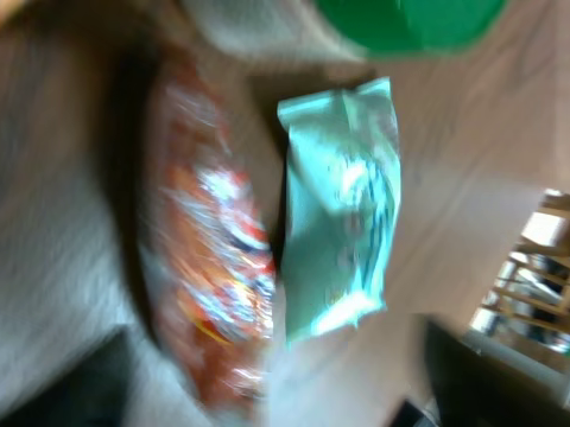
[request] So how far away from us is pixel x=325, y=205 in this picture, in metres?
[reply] 0.176m
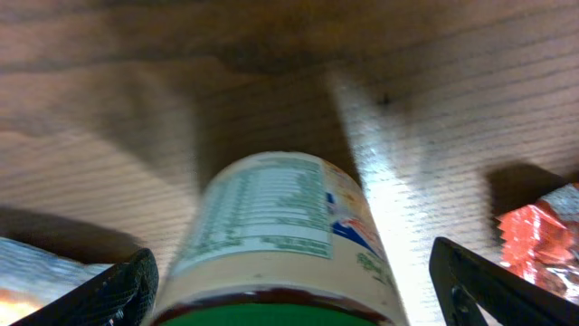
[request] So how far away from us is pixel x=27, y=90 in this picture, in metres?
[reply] 0.097m
